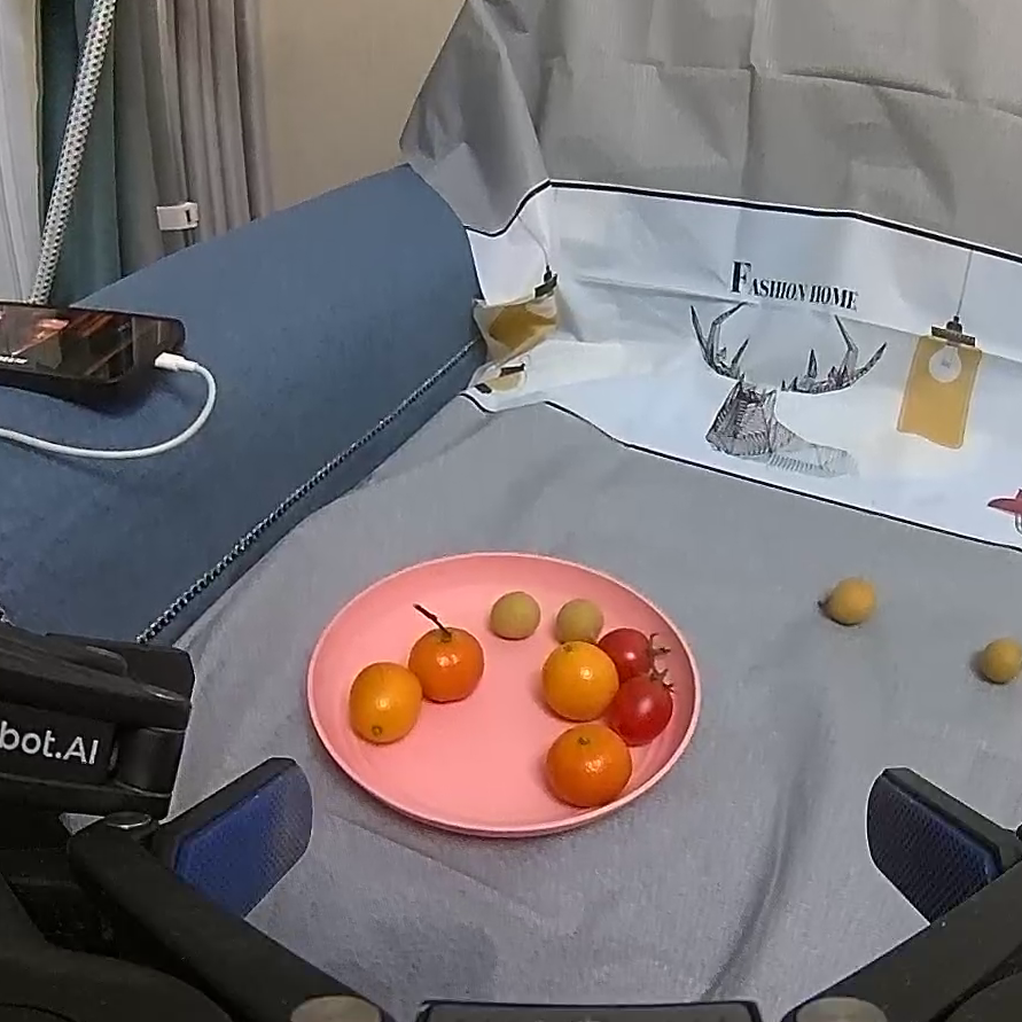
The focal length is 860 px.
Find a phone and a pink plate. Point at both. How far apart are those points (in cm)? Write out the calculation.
Phone: pixel (92, 357), depth ~ 38.1 cm
Pink plate: pixel (468, 771), depth ~ 40.3 cm
Gap across the image ~ 28.7 cm
Depth gap = 40.3 - 38.1 = 2.2 cm
Total distance = sqrt(gap across the image**2 + depth gap**2) = sqrt(28.7**2 + 2.2**2) = 28.8 cm
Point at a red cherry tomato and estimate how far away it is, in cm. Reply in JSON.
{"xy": [633, 652], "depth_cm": 45.0}
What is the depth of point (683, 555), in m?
0.565
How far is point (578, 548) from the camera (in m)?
0.561
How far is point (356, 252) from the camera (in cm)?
59.7
